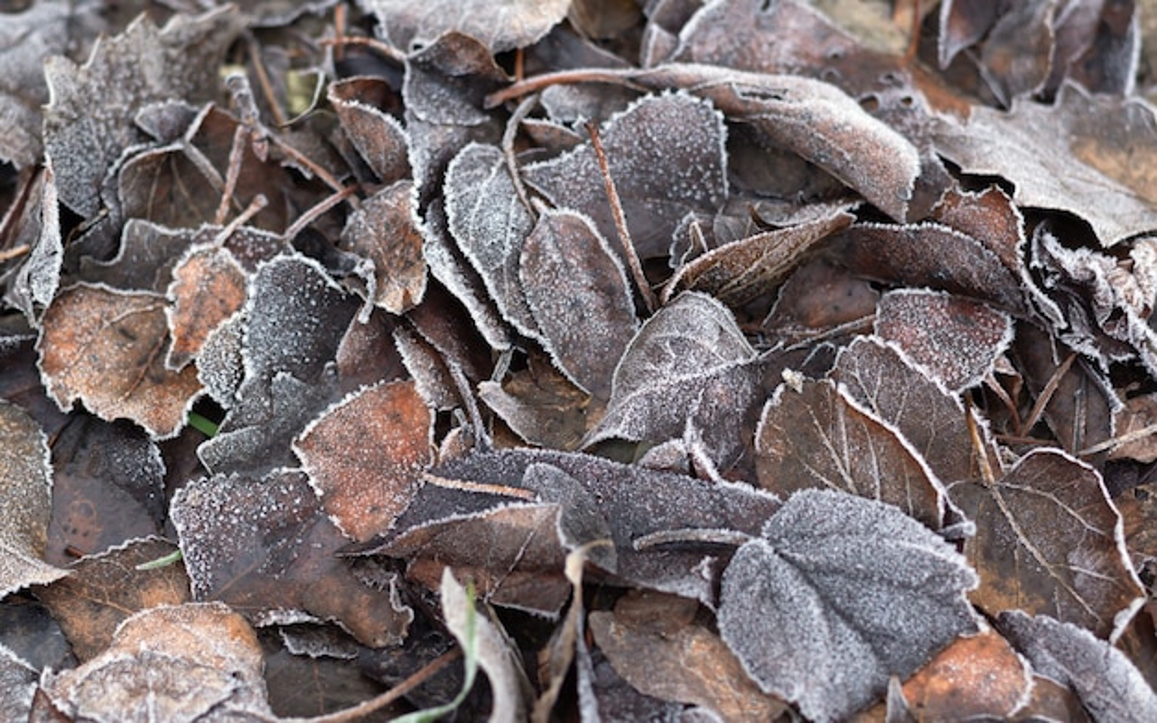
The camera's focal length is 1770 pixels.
What's the rust-colored leaf at column 115, row 357's width in centimetres?
3.9 cm
the dry brown leaf at column 1050, row 544 how wide
(in centimetres)
3.9 cm
I need the length of the small stick at column 621, row 222. (in centimetres)
4.4 cm
Depth estimate for the frost-covered leaf at column 618, row 505, please. (in centimetres)
35.6 cm
How wide do my fingers need to spread to hold the small stick at column 621, row 222 in centimetres?
0.2 cm
